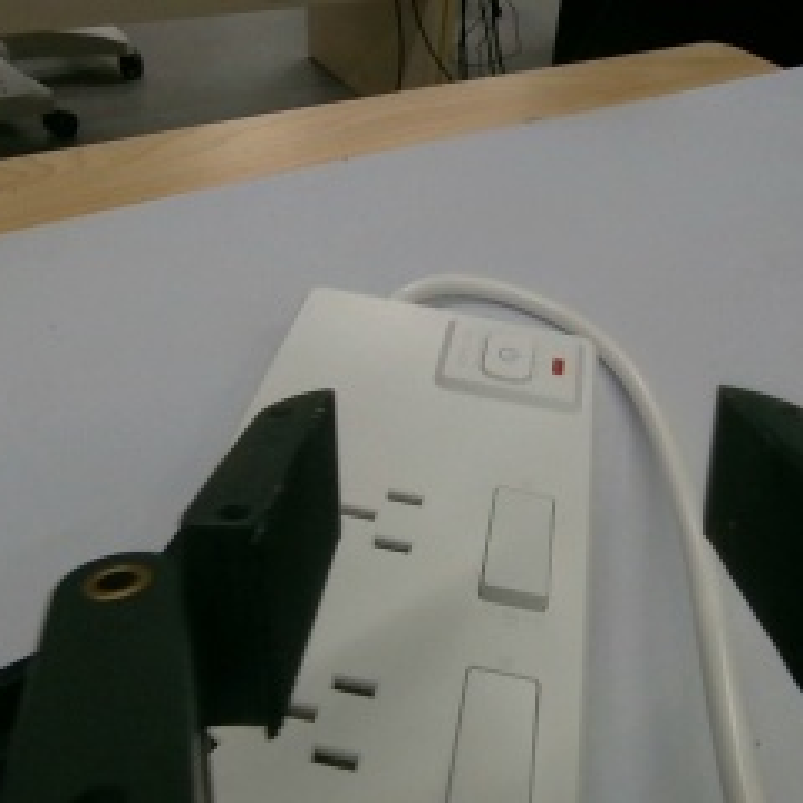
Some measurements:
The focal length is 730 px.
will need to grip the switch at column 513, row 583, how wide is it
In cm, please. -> Around 1.3cm
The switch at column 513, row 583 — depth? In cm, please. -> Around 14.9cm
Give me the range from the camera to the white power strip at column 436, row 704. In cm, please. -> Around 13.0cm
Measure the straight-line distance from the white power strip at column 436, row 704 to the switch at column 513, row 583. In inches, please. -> Around 1.2in
